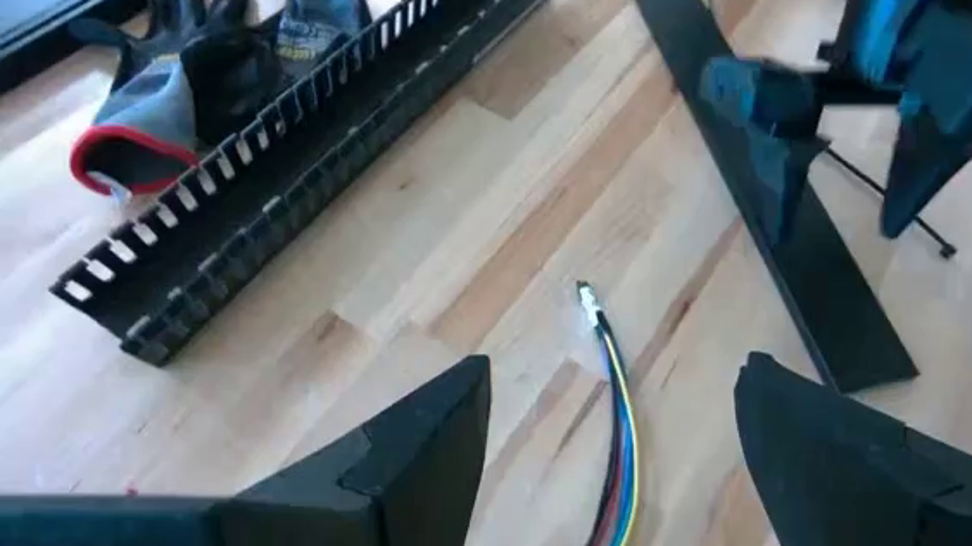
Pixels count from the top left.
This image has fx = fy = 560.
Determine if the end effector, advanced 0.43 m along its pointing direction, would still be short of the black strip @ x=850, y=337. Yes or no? no
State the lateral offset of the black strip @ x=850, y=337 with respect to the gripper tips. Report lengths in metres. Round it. About 0.16 m right.
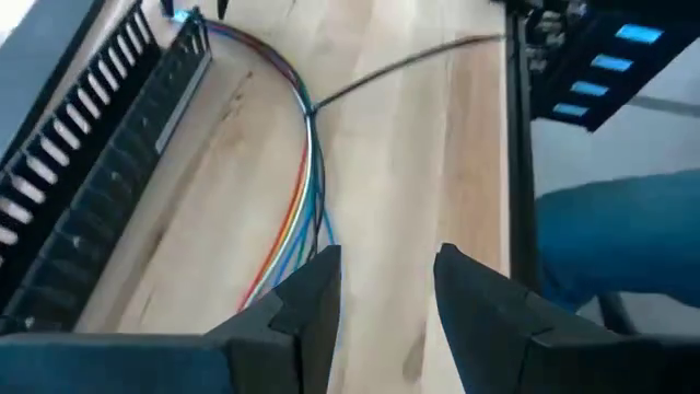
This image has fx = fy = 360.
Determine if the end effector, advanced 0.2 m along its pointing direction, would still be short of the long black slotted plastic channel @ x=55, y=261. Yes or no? no
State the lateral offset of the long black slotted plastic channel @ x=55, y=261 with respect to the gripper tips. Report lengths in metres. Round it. About 0.17 m left.
